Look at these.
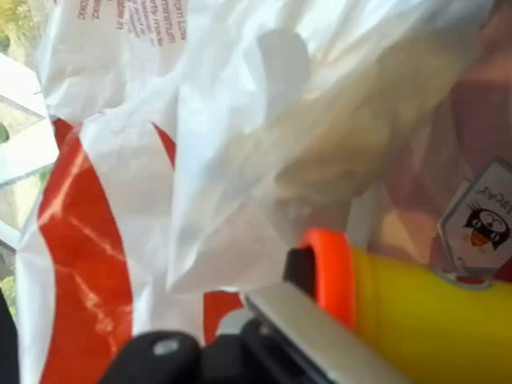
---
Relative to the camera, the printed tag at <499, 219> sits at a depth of 24.8 centimetres.
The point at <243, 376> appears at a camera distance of 11.2 centimetres.
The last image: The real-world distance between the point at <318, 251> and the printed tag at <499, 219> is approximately 12.9 centimetres.
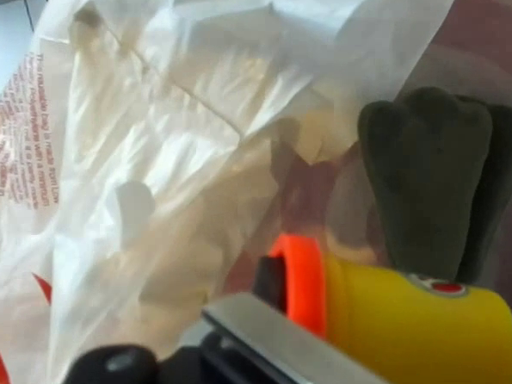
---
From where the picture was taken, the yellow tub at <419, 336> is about 14.2 centimetres away.
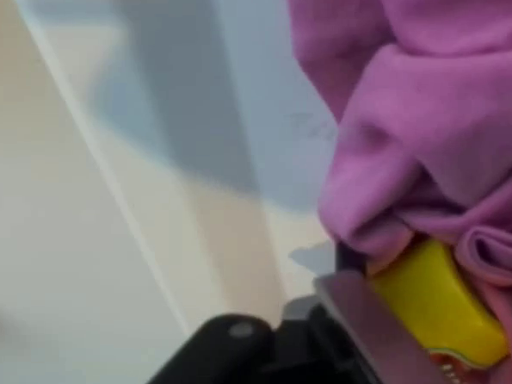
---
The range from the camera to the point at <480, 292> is 13.7 centimetres.
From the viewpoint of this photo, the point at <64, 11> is 14.4 centimetres away.
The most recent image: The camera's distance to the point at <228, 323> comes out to 11.7 centimetres.
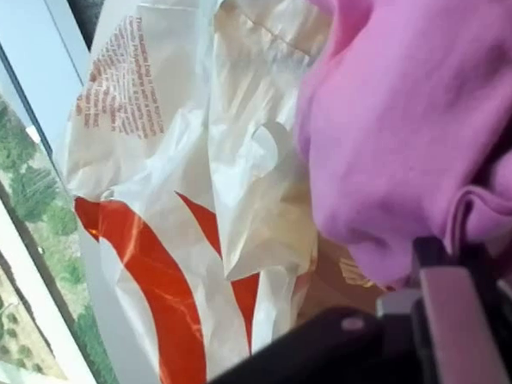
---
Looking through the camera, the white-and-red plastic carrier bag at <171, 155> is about 36.9 centimetres away.
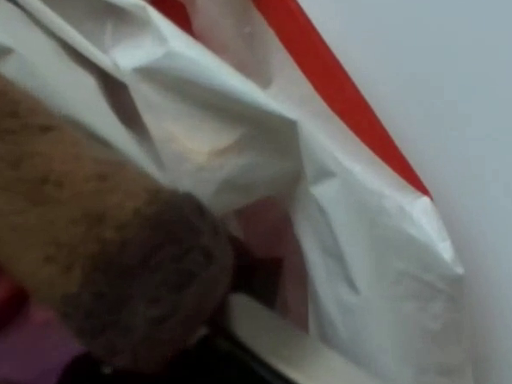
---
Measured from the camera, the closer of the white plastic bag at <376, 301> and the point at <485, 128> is the white plastic bag at <376, 301>.
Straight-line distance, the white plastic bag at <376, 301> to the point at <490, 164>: 6.2 centimetres.
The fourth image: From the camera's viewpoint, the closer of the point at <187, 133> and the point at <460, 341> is the point at <460, 341>.
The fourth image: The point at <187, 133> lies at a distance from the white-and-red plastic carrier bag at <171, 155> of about 1.6 centimetres.
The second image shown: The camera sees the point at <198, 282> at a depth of 20.5 centimetres.
